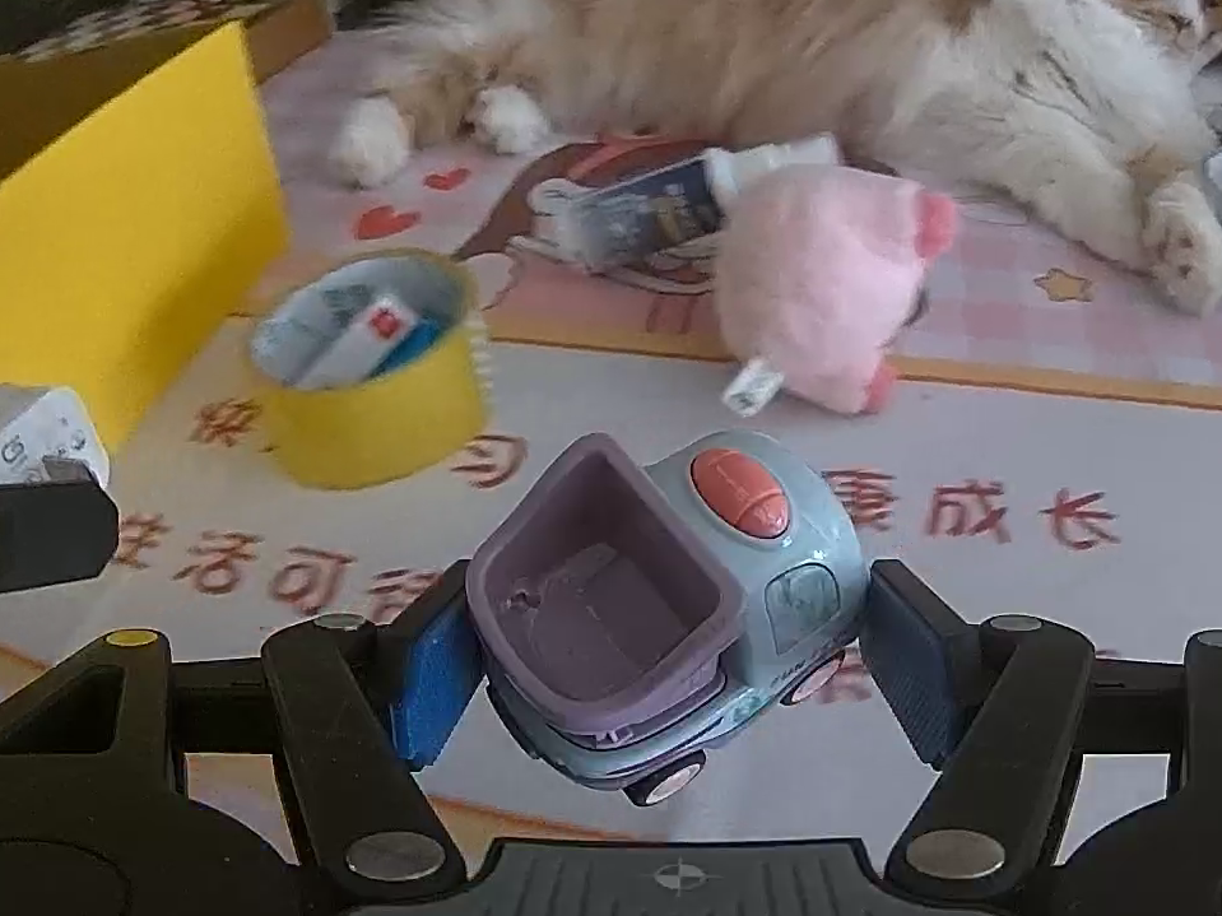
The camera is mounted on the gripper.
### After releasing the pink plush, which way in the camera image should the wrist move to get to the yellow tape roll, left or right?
left

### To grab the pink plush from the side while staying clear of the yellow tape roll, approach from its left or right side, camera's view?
right

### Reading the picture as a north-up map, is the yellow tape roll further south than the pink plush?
yes

